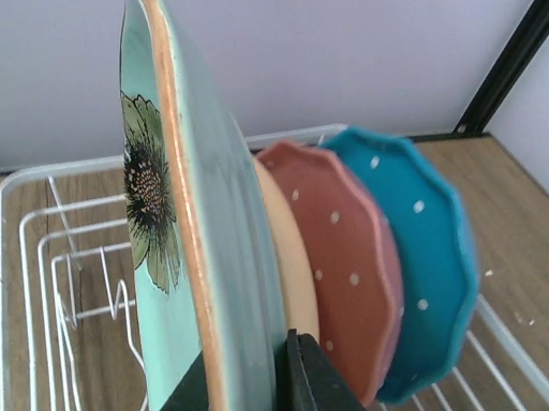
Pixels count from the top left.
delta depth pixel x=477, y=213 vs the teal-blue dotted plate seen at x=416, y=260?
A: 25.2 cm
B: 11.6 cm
A
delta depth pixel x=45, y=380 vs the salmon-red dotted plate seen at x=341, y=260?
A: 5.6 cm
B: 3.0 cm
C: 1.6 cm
A
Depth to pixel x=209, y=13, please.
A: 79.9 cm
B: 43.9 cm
B
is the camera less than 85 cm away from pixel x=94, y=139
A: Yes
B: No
A
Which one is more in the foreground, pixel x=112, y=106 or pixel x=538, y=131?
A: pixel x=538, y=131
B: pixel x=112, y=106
B
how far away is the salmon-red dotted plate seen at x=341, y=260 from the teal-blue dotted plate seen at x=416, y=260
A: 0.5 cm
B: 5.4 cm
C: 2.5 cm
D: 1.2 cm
B
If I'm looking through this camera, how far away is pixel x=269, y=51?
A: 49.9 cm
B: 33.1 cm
A
